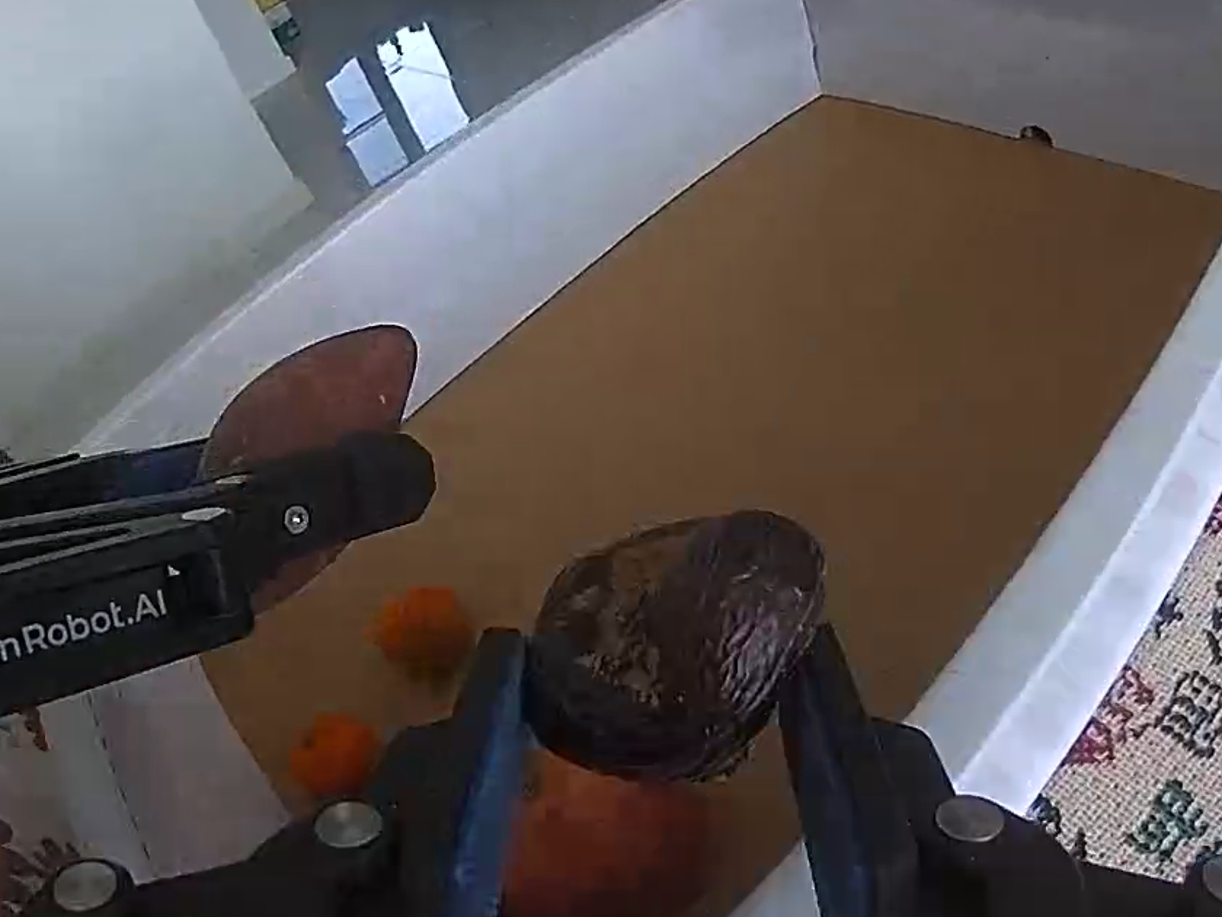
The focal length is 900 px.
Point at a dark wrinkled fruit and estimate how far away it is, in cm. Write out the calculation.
Position in the image: (667, 641)
Edge pixels: (533, 645), (805, 645)
Span in the image = 805 - 533 = 272 px
Actual span ~ 3.4 cm
Depth = focal length * actual span / span in the image = 900 * 3.4 / 272 = 11.2 cm
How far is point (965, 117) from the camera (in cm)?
42.3
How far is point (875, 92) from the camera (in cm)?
45.5
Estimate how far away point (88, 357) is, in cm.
168.2
